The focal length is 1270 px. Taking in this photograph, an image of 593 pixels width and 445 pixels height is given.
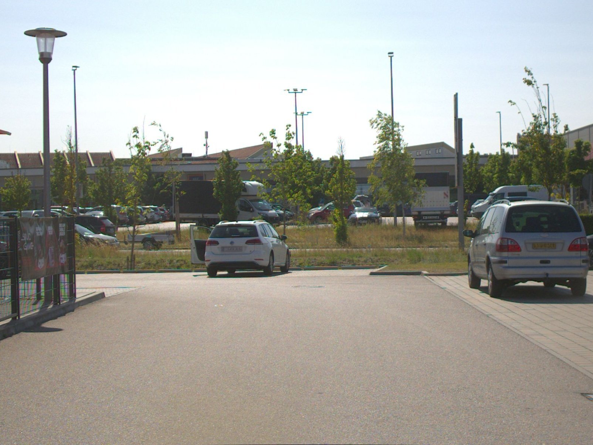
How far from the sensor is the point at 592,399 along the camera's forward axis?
417 inches

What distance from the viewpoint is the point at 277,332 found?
15636mm

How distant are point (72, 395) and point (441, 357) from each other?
4.51 m

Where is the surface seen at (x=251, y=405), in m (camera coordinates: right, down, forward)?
(-0.35, 1.40, 9.81)

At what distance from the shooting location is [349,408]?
969cm

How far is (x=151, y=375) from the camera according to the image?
1141 cm

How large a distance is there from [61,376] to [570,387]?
4475 mm

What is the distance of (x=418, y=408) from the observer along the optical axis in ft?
32.0

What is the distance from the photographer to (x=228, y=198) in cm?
7906

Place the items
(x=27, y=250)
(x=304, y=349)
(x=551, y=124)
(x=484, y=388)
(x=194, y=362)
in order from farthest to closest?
(x=551, y=124) > (x=27, y=250) > (x=304, y=349) > (x=194, y=362) > (x=484, y=388)

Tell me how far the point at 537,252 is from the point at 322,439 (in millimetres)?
14445

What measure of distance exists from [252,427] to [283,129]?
1314 inches

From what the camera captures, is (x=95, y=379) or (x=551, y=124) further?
(x=551, y=124)

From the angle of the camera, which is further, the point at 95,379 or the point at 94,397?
the point at 95,379

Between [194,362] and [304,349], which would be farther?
[304,349]

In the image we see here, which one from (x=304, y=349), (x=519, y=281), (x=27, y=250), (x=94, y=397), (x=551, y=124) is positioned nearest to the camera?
(x=94, y=397)

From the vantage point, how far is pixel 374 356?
1322 centimetres

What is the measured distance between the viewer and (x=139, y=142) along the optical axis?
43361 millimetres

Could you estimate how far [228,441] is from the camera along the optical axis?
326 inches

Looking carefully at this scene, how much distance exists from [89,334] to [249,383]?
174 inches

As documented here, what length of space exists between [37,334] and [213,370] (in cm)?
385

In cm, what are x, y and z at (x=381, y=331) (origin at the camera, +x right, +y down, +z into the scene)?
(108, 138, 1615)

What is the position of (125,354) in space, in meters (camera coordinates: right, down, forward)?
(-1.76, 1.34, 13.01)
